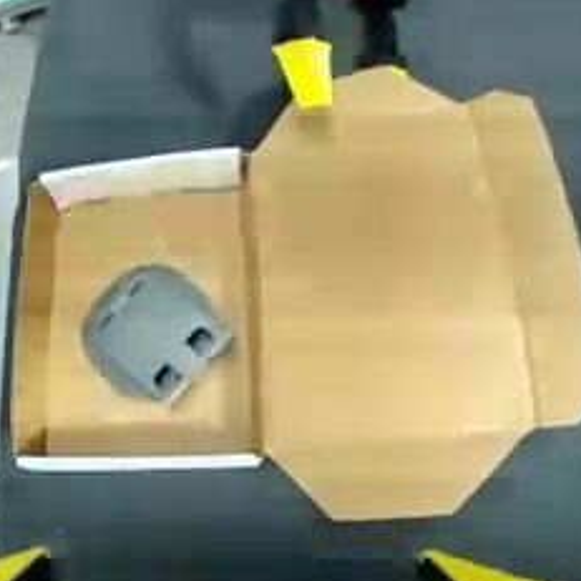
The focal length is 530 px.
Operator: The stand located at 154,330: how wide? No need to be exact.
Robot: 8 cm
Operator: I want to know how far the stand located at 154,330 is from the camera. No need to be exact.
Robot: 32 cm
